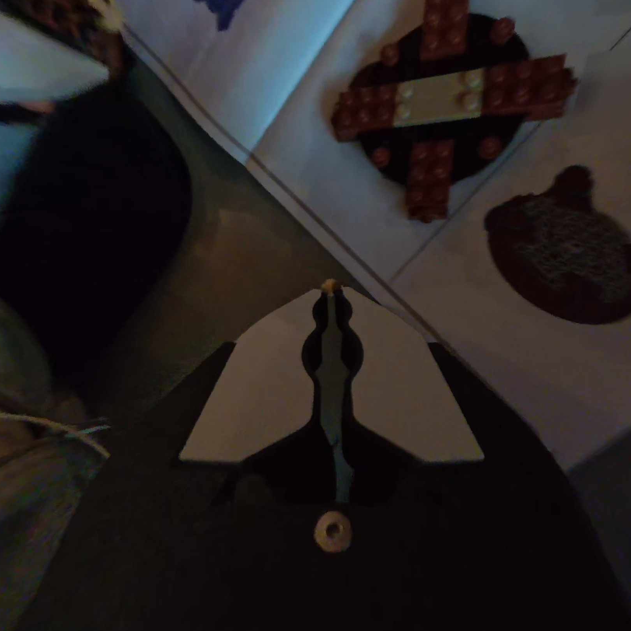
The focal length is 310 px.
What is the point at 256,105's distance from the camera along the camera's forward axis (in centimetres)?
15.8

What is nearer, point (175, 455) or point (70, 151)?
point (175, 455)

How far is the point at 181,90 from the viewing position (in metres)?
0.182

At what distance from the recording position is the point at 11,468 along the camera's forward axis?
149mm

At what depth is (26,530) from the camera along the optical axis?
0.141 meters

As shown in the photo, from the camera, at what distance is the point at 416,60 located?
0.398 ft

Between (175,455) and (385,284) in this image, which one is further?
(385,284)

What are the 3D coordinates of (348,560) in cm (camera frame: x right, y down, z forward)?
(0.5, 3.6, 4.6)

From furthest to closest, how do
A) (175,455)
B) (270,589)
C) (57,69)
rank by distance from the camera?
1. (57,69)
2. (175,455)
3. (270,589)

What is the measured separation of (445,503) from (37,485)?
18.5 cm

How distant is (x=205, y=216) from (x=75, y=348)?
0.433 feet

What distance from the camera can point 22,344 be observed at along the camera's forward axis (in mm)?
193

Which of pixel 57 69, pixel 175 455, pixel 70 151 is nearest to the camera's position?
pixel 175 455

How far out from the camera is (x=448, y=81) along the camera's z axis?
113mm

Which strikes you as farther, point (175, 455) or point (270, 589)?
point (175, 455)

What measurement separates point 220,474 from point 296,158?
5.60 inches

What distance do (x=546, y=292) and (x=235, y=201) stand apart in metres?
0.152

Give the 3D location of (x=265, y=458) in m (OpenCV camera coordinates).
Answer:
(-0.010, 0.029, 0.065)

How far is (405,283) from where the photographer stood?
0.133m

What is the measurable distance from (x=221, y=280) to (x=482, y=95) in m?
0.144

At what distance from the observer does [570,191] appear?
106mm

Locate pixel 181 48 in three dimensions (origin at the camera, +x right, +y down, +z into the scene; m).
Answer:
(-0.075, -0.153, 0.185)

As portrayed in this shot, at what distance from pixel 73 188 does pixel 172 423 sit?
0.209m
